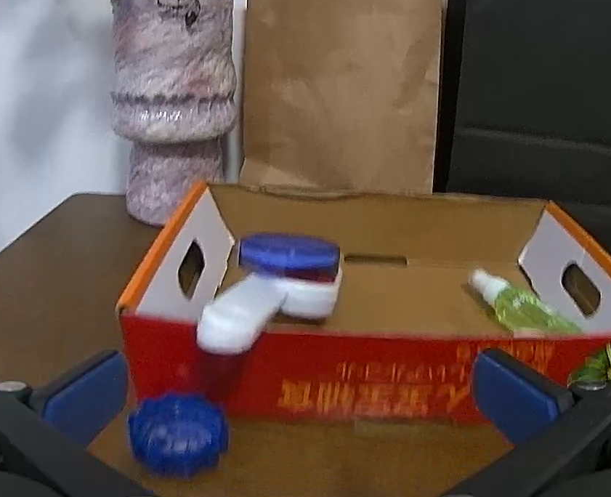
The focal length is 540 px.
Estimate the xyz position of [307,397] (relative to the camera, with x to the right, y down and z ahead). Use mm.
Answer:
(1, 82, 293)

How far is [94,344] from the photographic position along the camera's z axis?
0.360 m

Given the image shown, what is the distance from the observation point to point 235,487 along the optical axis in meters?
0.259

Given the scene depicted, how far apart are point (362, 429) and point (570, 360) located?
127 mm

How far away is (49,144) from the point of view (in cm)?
64.3

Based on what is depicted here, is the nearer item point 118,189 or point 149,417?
point 149,417

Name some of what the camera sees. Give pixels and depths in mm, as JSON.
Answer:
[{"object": "blue round lid", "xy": [288, 254], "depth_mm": 334}, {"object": "blue scalloped cap", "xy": [177, 433], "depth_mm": 266}, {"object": "green bottle", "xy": [522, 309], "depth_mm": 380}, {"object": "black paper bag", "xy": [566, 83], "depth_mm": 460}, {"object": "brown paper bag", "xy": [339, 83], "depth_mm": 522}, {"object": "red cardboard box", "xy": [378, 389], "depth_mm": 289}]

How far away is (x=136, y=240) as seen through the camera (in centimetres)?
52.0

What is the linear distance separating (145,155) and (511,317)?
0.376 meters

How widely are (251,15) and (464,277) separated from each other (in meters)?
0.343

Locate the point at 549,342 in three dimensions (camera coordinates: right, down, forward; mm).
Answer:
(133, 53, 273)

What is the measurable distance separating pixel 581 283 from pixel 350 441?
23.4 cm

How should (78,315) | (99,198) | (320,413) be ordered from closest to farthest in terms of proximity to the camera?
(320,413) → (78,315) → (99,198)

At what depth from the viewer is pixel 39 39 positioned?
23.16 inches

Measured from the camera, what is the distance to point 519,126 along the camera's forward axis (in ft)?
1.581

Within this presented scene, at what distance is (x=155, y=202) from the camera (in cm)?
54.2

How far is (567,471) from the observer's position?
72 mm

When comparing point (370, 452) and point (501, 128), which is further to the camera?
point (501, 128)
